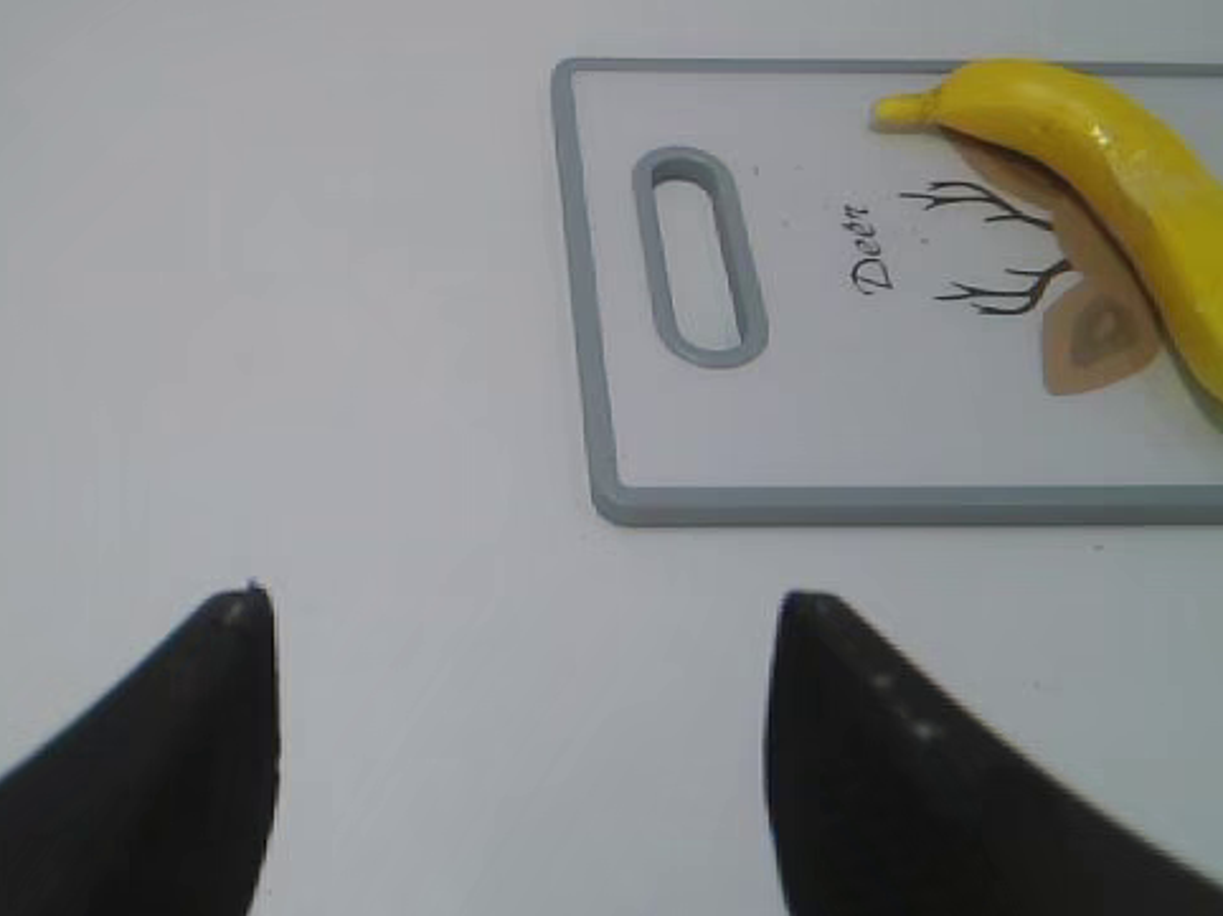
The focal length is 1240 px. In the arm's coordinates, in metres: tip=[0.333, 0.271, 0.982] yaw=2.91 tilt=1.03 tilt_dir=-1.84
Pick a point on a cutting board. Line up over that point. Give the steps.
Cutting board: at (699, 496)
Spot straight below the gripper: below the picture
Gap right in the picture ≈ 0.074 m
Gap up in the picture ≈ 0.161 m
Picture right, in the arm's axes = (cos(yaw), sin(yaw)) = (cos(2.91), sin(2.91)) = (-0.973, 0.230)
Picture up, in the arm's axes = (-sin(yaw), cos(yaw)) = (-0.230, -0.973)
Move = gap right · picture right + gap up · picture up = 0.074 · (-0.973, 0.230) + 0.161 · (-0.230, -0.973) = (-0.109, -0.140) m
New position = tip + move = (0.333, 0.271) + (-0.109, -0.140) = (0.224, 0.131) m
Distance to move = √((-0.109)² + (-0.140)²) = 0.177 m
Already lined up (within 0.02 m)? 0.177 ≥ 0.02, so no
